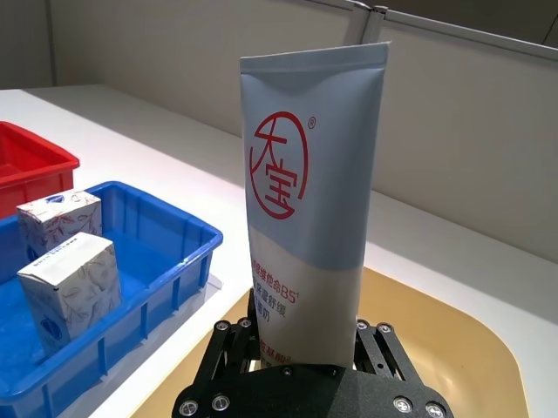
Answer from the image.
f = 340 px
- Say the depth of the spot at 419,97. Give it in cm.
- approximately 70 centimeters
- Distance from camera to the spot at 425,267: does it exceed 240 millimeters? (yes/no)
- yes
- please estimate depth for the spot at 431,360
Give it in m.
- approximately 0.38 meters
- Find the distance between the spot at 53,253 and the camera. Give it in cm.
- approximately 27 centimeters
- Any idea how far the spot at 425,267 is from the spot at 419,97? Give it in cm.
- approximately 36 centimeters
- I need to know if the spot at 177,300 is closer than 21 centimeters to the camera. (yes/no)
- no
